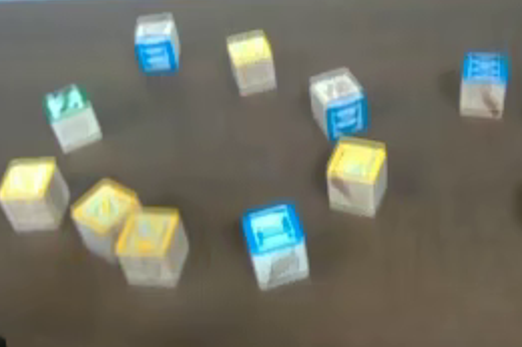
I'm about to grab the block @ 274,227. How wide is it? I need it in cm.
3.1 cm
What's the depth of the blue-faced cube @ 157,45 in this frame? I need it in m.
0.536 m
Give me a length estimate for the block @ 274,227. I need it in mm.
43 mm
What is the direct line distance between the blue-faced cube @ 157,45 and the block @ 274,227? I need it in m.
0.233 m
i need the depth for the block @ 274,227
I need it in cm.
36.6 cm
